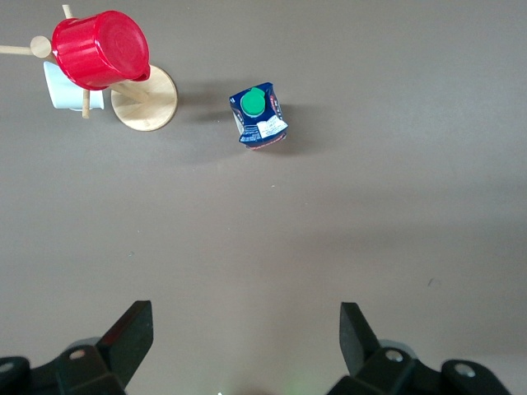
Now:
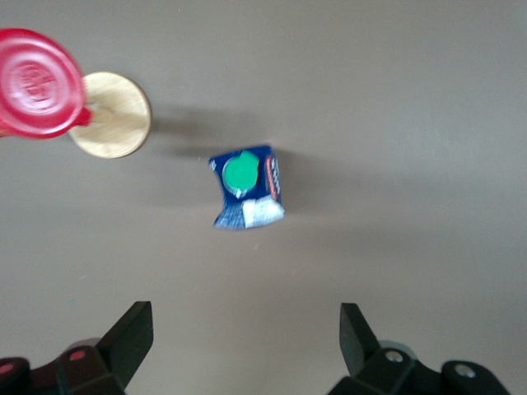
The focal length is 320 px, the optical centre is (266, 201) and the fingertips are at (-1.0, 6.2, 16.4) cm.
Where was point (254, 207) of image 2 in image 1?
[265, 126]
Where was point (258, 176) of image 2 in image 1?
[265, 102]
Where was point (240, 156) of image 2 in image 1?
[251, 90]
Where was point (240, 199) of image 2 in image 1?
[254, 121]
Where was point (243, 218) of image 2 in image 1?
[258, 133]
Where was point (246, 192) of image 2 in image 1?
[258, 116]
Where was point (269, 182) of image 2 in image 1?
[274, 106]
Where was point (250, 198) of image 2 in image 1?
[261, 120]
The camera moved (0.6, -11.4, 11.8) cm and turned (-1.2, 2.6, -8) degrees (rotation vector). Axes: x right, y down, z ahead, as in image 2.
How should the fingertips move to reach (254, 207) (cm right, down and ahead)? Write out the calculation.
Match in image 1: (265, 126)
Lens distortion: small
With the camera's turn undone = (265, 126) rotated by (1.2, -2.6, 8) degrees = (261, 118)
Shift in y = 118 - 207 = -89 px
Pixels from centre = 118 - 201 = -83 px
Depth = (focal length * move down - pixels from centre * move ahead) / shift = (320 * (-11.4) - (-83) * 11.8) / (-89) = (-3648 - (-979.4)) / (-89) = -2668.6 / (-89) = 30.0 cm
Right of the camera = (x - centre x) * depth / focal length = (254 - 266) * 30.0 / 320 = -1.1 cm
Down from the camera = (y - centre y) * depth / focal length = (207 - 201) * 30.0 / 320 = 0.6 cm
From the fingertips = (right, down, depth) - fingertips = (-1.1, 0.6, 30.0) - (-1.0, 6.2, 16.4) = (-0.1, -5.6, 13.6) cm
If I closed now, would that point be between the fingertips? no
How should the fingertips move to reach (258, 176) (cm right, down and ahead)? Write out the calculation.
Match in image 1: (265, 102)
Lens distortion: small
With the camera's turn undone = (265, 102) rotated by (1.2, -2.6, 8) degrees = (265, 94)
Shift in y = 94 - 176 = -82 px
Pixels from centre = 94 - 201 = -107 px
Depth = (focal length * move down - pixels from centre * move ahead) / shift = (320 * (-11.4) - (-107) * 11.8) / (-82) = (-3648 - (-1262.6)) / (-82) = -2385.4 / (-82) = 29.1 cm
Right of the camera = (x - centre x) * depth / focal length = (258 - 266) * 29.1 / 320 = -0.7 cm
Down from the camera = (y - centre y) * depth / focal length = (176 - 201) * 29.1 / 320 = -2.3 cm
From the fingertips = (right, down, depth) - fingertips = (-0.7, -2.3, 29.1) - (-1.0, 6.2, 16.4) = (0.3, -8.5, 12.7) cm
If I closed now, would that point be between the fingertips? no
